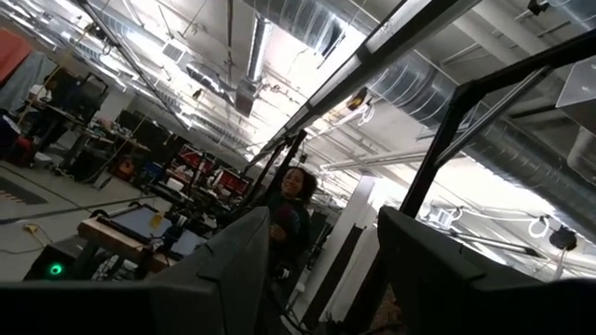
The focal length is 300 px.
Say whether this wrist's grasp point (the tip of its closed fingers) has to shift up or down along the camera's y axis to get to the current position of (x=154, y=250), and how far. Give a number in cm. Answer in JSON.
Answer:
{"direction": "down", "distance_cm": 41.3}

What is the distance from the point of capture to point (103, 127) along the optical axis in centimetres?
526.3

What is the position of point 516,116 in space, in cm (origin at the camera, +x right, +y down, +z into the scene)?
(181.1, -44.5, 249.8)

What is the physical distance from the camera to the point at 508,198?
3.652 metres

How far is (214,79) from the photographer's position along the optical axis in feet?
17.047

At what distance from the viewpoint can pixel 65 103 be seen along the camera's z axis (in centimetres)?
484.3

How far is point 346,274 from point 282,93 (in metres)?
2.650

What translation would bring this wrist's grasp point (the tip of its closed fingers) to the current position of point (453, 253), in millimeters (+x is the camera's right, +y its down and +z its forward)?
(26, 0, -40)

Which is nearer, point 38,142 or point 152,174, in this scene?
point 38,142

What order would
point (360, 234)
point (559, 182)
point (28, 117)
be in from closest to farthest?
point (559, 182), point (360, 234), point (28, 117)

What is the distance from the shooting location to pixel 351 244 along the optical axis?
412.8 cm

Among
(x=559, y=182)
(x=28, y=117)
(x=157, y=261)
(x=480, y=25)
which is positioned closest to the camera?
(x=157, y=261)

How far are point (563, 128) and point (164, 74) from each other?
224.61 inches

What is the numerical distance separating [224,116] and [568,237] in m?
5.325

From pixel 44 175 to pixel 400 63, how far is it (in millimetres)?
5159

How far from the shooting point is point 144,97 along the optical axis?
5535 mm

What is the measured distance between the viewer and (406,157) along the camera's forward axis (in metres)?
3.900

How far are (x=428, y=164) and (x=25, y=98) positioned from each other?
6.000 m

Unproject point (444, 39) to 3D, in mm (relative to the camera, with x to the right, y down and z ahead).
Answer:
(1083, -976, 2238)

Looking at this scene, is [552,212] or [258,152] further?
[258,152]

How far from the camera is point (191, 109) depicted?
5600mm

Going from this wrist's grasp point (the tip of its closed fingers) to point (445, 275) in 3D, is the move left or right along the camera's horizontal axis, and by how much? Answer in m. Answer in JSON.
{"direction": "right", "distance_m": 0.022}

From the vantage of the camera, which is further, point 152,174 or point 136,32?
point 152,174

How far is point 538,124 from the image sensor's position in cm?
244.4

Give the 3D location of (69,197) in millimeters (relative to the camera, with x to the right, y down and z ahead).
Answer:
(-3216, 388, 4167)

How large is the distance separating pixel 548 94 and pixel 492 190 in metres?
1.902

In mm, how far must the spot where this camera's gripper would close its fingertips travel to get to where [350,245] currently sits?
4197
